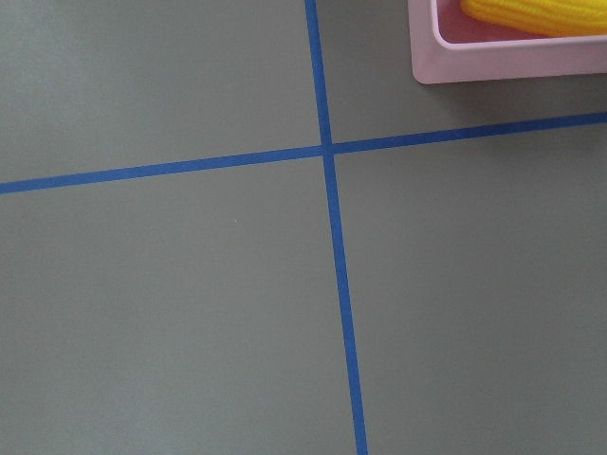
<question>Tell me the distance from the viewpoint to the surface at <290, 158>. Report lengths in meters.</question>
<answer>0.403</answer>
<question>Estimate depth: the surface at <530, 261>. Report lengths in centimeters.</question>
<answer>39.9</answer>
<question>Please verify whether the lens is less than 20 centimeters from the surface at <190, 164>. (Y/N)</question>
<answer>N</answer>
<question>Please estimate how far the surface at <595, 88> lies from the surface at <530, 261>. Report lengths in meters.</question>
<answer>0.167</answer>
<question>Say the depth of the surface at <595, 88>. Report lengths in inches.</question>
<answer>15.7</answer>
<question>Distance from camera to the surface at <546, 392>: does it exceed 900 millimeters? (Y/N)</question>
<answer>N</answer>
